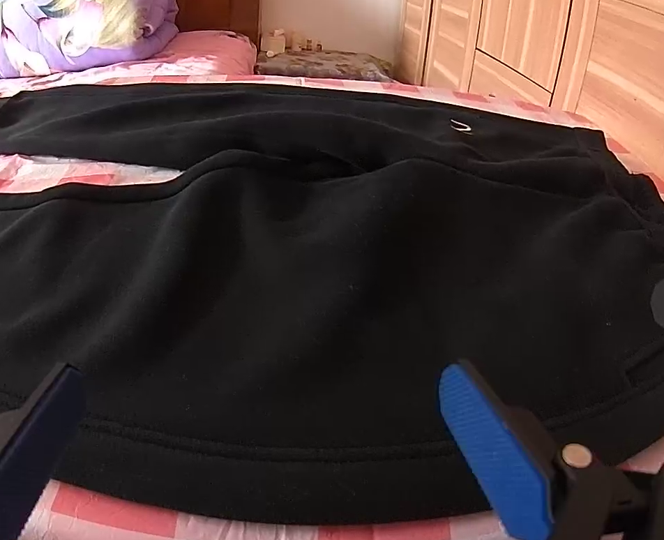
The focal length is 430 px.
Prompt: camera to point (235, 270) longer than camera to point (51, 46)?
Response: no

Prompt: camera to point (124, 261) longer than camera to point (478, 415)?
Response: yes

Prompt: camera to point (538, 331) longer than camera to point (270, 66)?
Response: no

Prompt: What depth does the camera see point (378, 278) at? Roughly is fine.
Response: 24 centimetres

Prompt: I need the actual distance from point (378, 278) to point (124, 261), not the on-screen one. Roughly is fine.
Response: 15 centimetres

Prompt: Between point (538, 331) and point (235, 270), what's the distance? Roughly is fine.
Response: 18 centimetres

